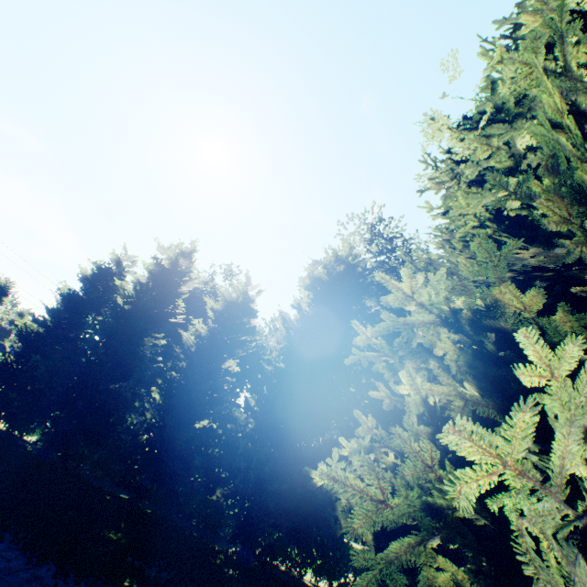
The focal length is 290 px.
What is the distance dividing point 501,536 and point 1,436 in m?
21.1

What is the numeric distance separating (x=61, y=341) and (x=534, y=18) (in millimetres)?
24828

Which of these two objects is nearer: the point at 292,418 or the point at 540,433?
the point at 540,433

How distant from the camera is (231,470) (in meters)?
10.9

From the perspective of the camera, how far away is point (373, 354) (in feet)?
26.7

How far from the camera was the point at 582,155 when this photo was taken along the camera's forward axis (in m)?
3.37

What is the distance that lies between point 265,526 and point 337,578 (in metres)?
6.37

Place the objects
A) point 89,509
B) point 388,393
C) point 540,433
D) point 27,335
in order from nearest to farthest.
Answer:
1. point 540,433
2. point 388,393
3. point 89,509
4. point 27,335

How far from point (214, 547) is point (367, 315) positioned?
622 inches

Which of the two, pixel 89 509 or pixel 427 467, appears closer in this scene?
pixel 427 467

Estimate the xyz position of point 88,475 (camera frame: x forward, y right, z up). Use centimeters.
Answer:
(1445, -1009, -896)

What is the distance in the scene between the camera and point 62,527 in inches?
313

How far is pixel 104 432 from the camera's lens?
47.4 ft

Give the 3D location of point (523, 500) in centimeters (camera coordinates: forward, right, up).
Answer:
(189, 148, -134)

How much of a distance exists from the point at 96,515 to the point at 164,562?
10.9 ft

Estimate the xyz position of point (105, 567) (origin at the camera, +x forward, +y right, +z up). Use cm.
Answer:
(685, -438, -639)

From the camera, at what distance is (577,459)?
74.2 inches

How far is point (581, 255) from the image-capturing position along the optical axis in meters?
4.31

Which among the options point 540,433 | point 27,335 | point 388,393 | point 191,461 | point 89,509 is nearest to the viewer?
point 540,433

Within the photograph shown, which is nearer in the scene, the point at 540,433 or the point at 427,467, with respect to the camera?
the point at 427,467

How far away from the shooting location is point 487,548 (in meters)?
3.21

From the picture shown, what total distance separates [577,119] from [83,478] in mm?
20541

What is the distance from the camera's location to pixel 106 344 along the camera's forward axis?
14898mm
